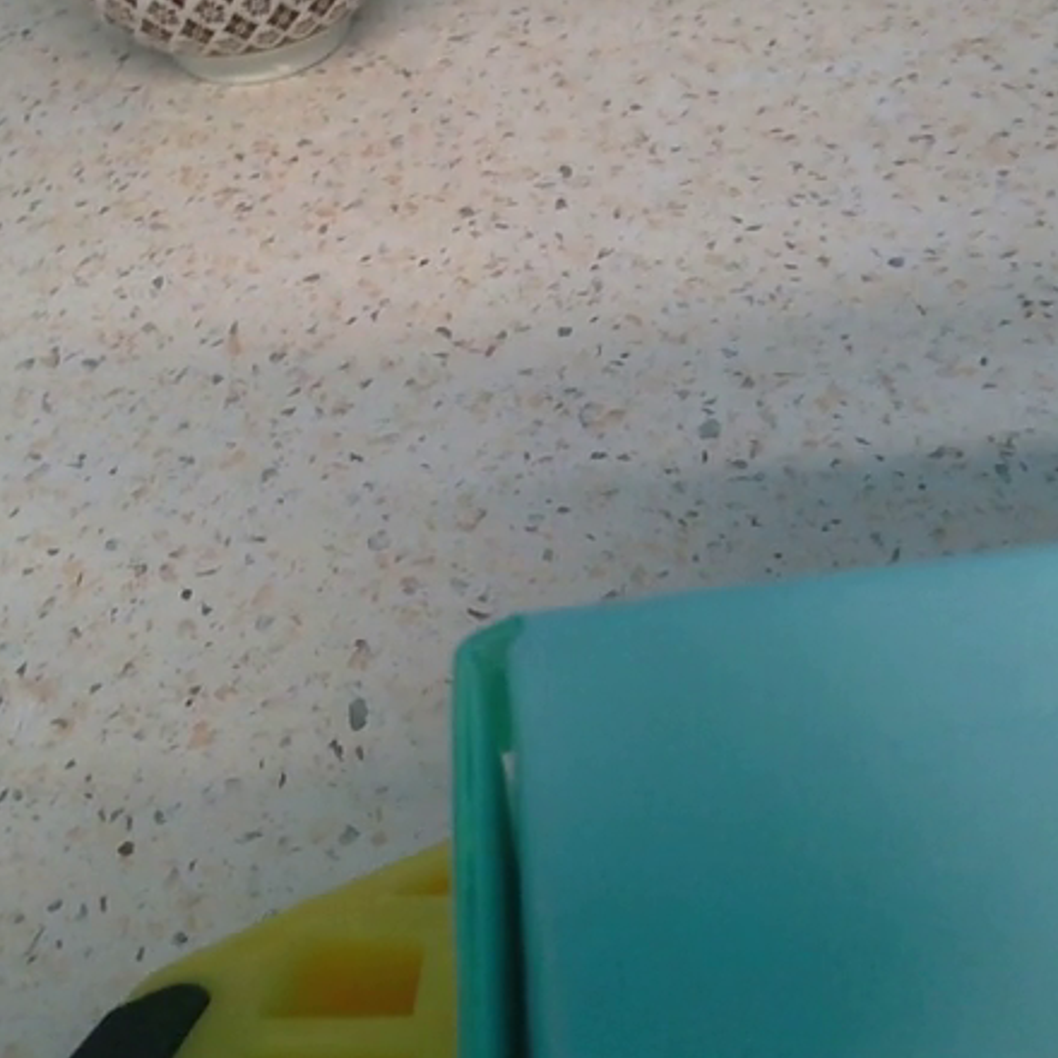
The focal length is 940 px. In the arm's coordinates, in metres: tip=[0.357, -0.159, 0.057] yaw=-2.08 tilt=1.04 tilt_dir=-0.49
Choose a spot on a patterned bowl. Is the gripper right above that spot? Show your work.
Patterned bowl: at (232, 25)
Spot straight below the gripper: (557, 968)
Error right in the image ≈ -0.076 m
Error up in the image ≈ 0.200 m
Image right, in the arm's axes = (cos(yaw), sin(yaw)) = (cos(-2.08), sin(-2.08)) = (-0.487, -0.873)
Image up, in the arm's axes = (-sin(yaw), cos(yaw)) = (0.873, -0.487)
Move = error right * image right + error up * image up = -0.076 * (-0.487, -0.873) + 0.200 * (0.873, -0.487) = (0.212, -0.031) m
Target = tip + move = (0.357, -0.159) + (0.212, -0.031) = (0.569, -0.190) m
Length of the move = sqrt(0.212^2 + (-0.031)^2) = 0.214 m
Lined up (within 0.02 m)? 0.214 >= 0.02, so no
